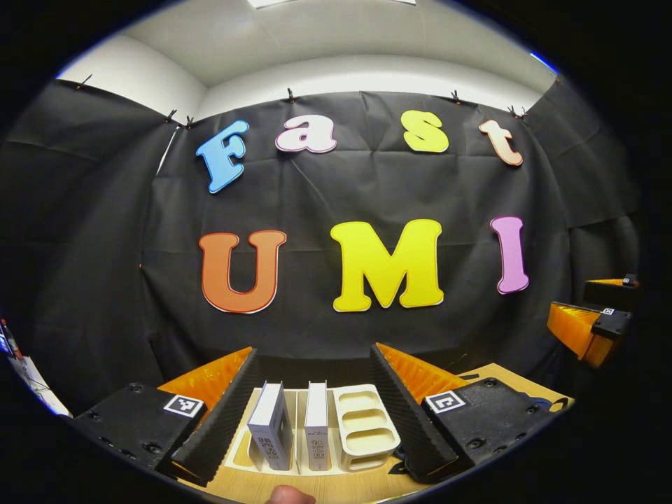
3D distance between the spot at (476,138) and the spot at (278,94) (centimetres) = 93.2
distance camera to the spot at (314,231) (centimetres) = 70.3
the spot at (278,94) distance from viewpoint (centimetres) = 80.7
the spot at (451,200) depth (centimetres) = 66.9
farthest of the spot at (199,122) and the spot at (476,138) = spot at (199,122)
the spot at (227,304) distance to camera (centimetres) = 67.1
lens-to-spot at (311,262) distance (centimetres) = 68.5
